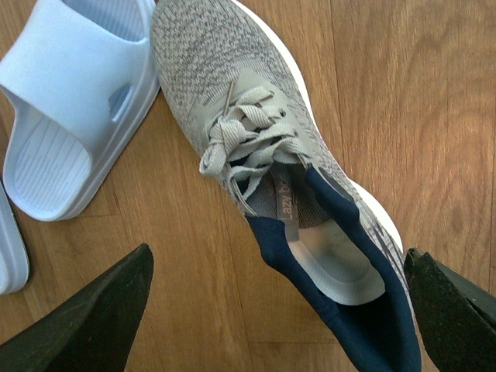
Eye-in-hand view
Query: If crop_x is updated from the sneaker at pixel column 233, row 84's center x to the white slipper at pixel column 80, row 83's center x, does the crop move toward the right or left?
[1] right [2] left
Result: [2] left
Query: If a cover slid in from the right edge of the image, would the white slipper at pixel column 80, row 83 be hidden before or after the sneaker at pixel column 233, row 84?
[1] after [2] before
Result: [1] after
